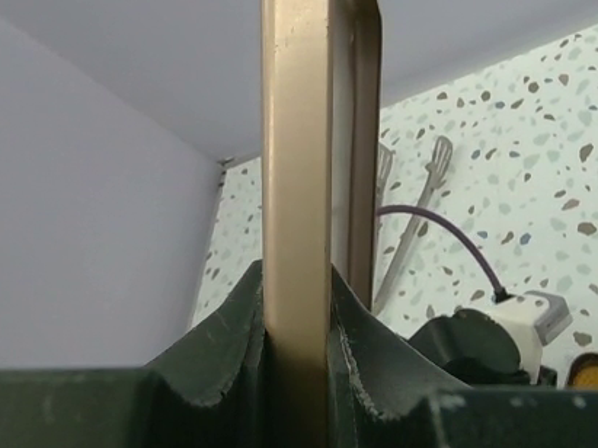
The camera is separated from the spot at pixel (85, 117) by 1.052 m.
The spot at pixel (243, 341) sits 0.093 m from the camera.
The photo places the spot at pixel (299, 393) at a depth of 0.092 m.
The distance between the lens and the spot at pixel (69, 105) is 1.029 m.
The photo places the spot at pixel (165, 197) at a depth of 1.156 m.
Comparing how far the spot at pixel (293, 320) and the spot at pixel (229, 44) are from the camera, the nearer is the spot at pixel (293, 320).
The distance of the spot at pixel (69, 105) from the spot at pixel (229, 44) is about 0.324 m.
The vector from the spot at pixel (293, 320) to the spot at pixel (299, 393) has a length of 0.012 m.
